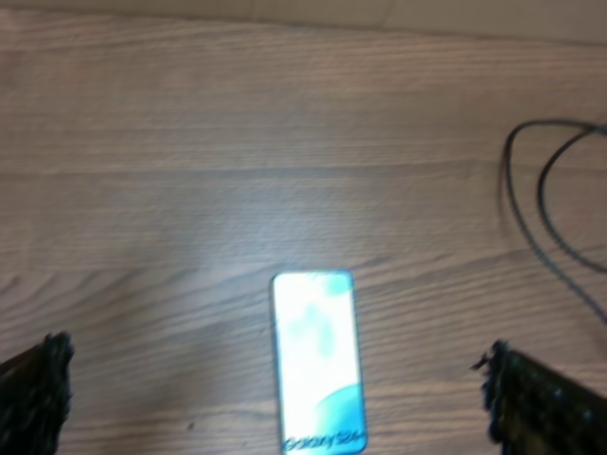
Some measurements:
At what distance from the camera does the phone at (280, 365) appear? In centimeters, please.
Approx. 38.0 centimetres.

